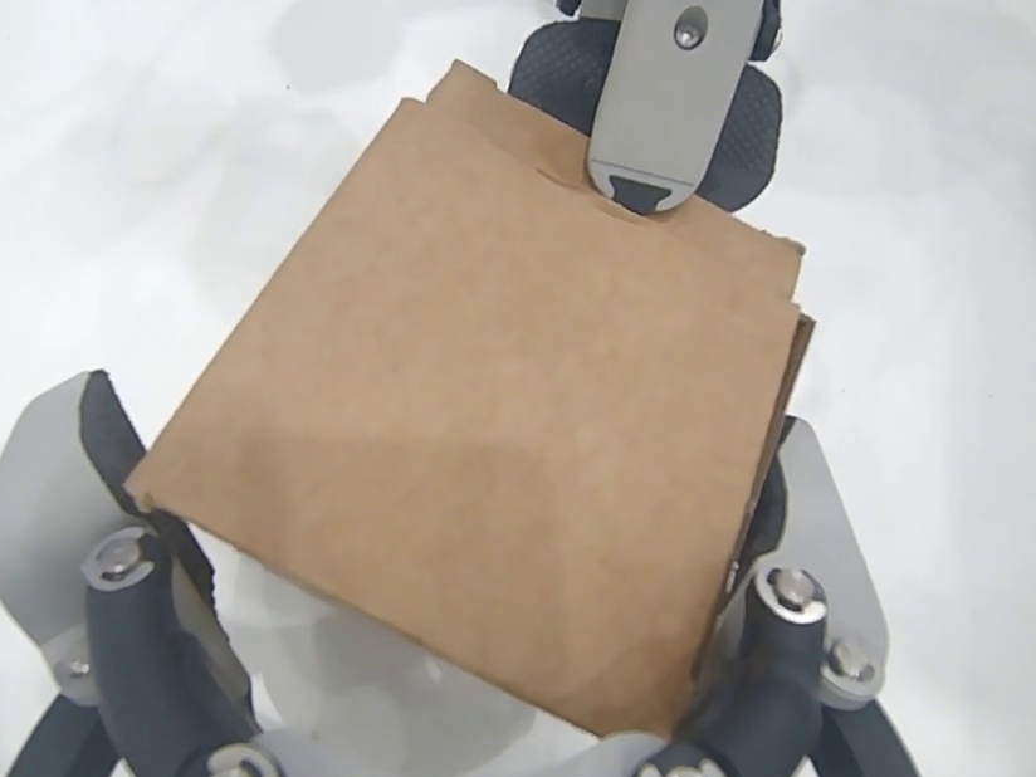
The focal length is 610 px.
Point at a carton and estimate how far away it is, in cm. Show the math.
Pixel: (478, 424)
Edge pixels: (277, 270), (749, 513)
Span in pixels = sqrt((749 - 277)**2 + (513 - 270)**2) = 531 px
Actual span ~ 8.5 cm
Depth = focal length * actual span / span in pixels = 610 * 8.5 / 531 = 9.8 cm
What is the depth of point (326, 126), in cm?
20.0
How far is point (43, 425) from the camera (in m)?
0.086
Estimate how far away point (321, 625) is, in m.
0.149
